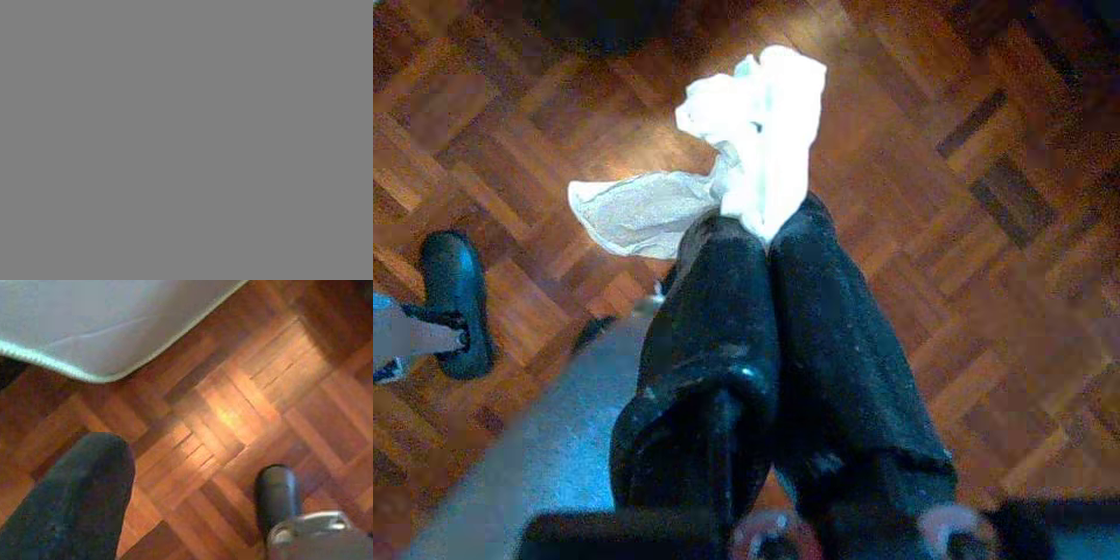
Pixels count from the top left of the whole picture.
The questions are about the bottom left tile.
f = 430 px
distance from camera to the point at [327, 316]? ~632 millimeters.
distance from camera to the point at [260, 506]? ~604 millimeters.
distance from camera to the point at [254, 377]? ~643 millimeters.
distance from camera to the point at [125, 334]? ~552 millimeters.
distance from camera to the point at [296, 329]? ~638 millimeters.
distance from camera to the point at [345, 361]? ~624 millimeters.
